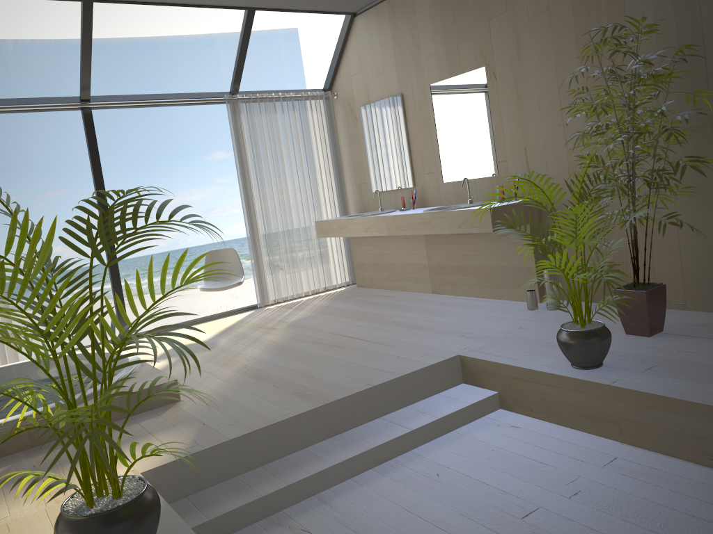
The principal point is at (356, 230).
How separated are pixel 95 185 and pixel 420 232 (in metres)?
2.82

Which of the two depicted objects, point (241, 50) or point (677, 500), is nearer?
point (677, 500)

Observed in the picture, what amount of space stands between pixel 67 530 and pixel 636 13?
393 centimetres

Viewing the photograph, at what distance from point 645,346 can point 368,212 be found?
3329 millimetres

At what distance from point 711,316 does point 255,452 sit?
107 inches

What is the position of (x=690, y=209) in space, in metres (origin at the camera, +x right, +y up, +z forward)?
(2.01, 0.12, 3.71)

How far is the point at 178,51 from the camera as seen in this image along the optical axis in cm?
1563

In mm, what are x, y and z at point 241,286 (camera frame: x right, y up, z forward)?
(-3019, -1498, 16248)

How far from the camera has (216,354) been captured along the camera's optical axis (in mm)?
4433

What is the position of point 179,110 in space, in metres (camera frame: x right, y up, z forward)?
(-4.50, 3.03, 15.65)

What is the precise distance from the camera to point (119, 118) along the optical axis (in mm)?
15113

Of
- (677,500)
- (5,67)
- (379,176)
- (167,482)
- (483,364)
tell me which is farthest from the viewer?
(5,67)

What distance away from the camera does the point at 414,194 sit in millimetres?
5774

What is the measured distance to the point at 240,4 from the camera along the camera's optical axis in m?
5.32

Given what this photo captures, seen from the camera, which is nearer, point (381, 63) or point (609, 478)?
point (609, 478)

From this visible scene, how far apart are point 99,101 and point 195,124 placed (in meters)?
10.8

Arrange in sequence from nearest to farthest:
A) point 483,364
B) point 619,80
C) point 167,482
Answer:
point 167,482, point 619,80, point 483,364

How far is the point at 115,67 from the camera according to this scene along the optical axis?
15.1m

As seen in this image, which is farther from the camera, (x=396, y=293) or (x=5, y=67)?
(x=5, y=67)

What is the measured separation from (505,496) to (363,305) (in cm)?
310

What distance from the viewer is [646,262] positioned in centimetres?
399

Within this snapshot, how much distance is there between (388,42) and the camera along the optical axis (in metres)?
5.74

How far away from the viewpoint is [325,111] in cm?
649
